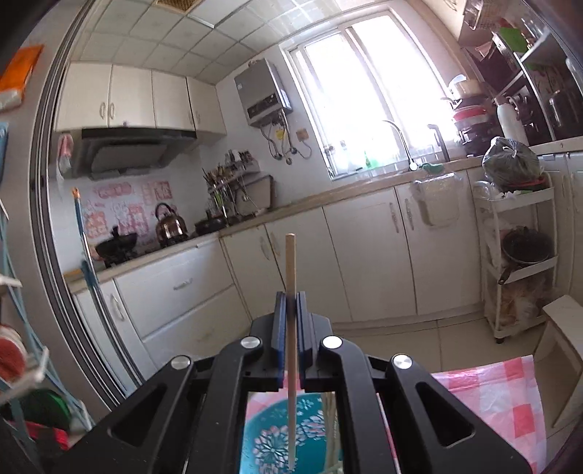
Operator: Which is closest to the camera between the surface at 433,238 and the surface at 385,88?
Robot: the surface at 433,238
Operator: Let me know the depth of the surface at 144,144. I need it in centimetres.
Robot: 112.5 centimetres
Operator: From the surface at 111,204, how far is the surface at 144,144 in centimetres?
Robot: 49.3 centimetres
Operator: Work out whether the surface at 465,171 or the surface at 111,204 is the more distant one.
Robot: the surface at 111,204
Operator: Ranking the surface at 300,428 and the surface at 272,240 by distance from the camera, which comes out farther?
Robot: the surface at 272,240
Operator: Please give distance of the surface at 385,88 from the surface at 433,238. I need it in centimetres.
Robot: 115.3 centimetres
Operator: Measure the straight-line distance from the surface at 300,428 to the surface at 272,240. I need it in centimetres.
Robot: 110.2 centimetres
